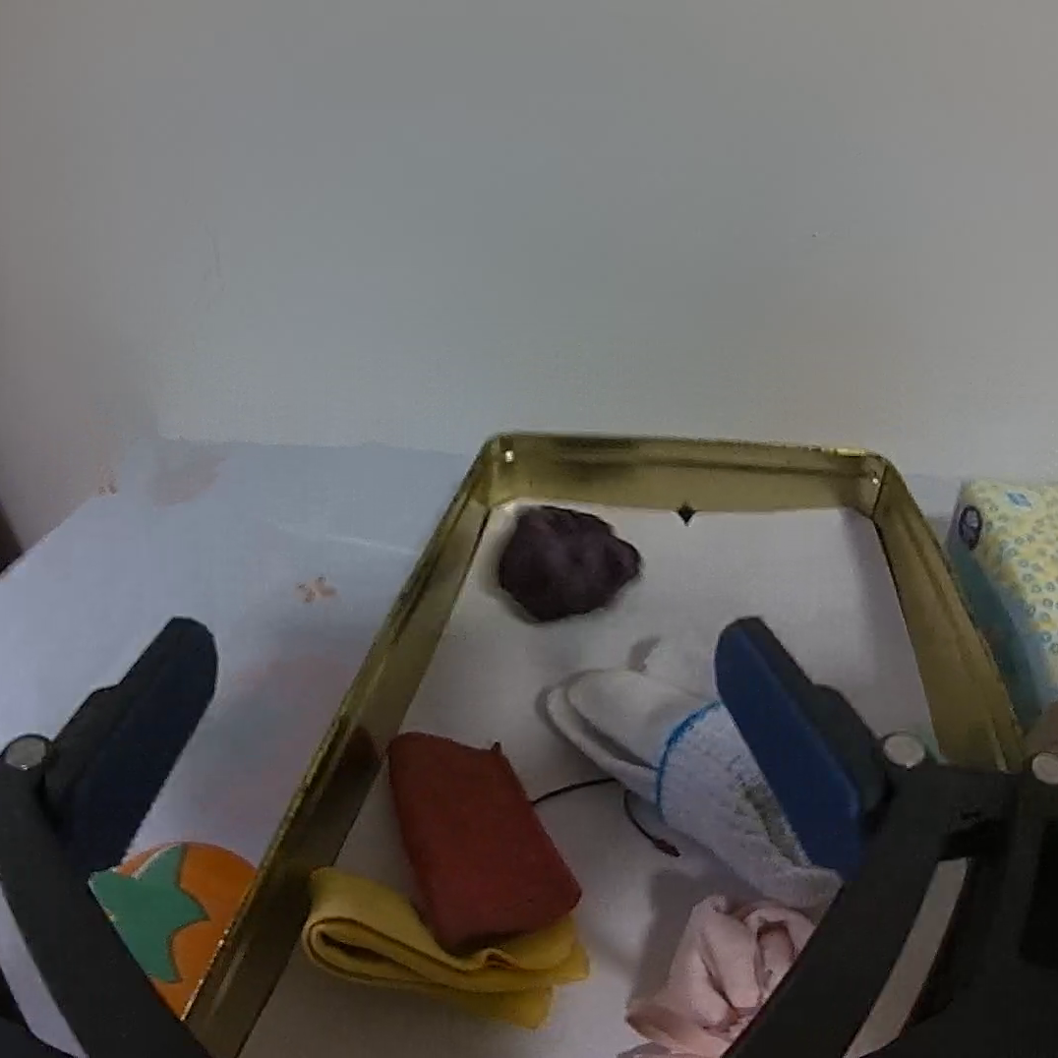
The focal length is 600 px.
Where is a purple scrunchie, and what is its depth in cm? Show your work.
Pixel: (568, 562)
Edges: (518, 605), (604, 520)
Apparent size = √((604 − 518)² + (605 − 520)²) = 121 px
Physical size ≈ 4.8 cm
Depth = focal length × physical size / apparent size = 600 × 4.8 / 121 = 23.8 cm
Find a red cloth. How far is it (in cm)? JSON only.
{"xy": [478, 838], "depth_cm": 13.3}
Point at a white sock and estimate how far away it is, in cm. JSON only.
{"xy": [670, 749], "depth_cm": 14.0}
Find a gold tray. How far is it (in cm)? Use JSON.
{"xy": [375, 695], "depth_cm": 16.9}
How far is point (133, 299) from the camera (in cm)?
39.1
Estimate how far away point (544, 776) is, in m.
0.171
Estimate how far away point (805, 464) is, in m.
0.247
